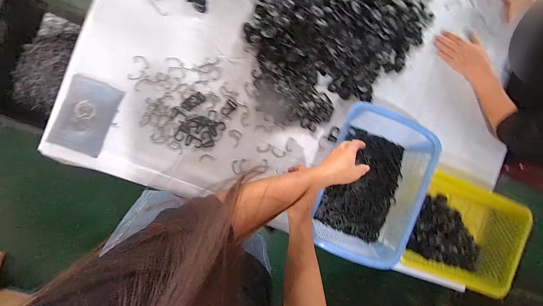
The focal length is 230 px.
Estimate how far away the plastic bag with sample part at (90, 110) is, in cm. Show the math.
Opposite edges: (100, 81), (71, 150)
Physical span ≈ 17.4 cm
Apparent span = √((100 − 71)² + (150 − 81)²) = 75 px
Distance = focal length × physical span / apparent span = 230 × 17.4 / 75 = 53.4 cm
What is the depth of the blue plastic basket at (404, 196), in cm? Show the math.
Opposite edges: (400, 114), (347, 260)
Physical span ≈ 40.9 cm
Apparent span = √((400 − 347)² + (260 − 114)²) = 155 px
Distance = focal length × physical span / apparent span = 230 × 40.9 / 155 = 60.7 cm
